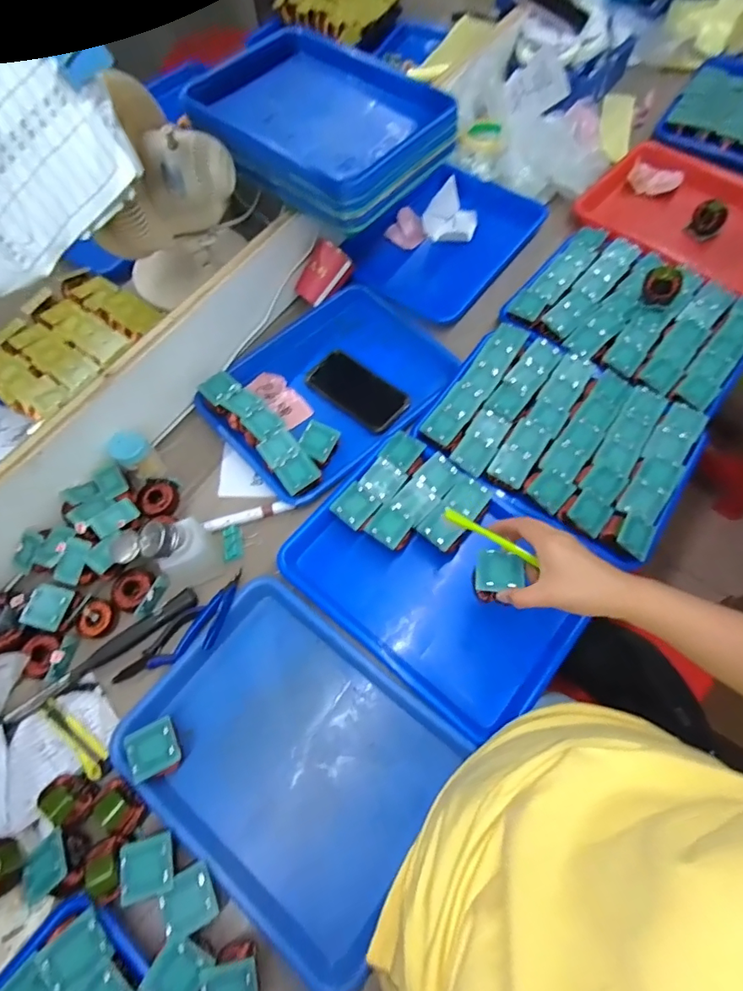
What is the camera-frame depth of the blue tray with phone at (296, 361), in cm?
70.8
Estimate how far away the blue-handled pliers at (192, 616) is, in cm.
55.4
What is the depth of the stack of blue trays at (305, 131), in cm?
70.6
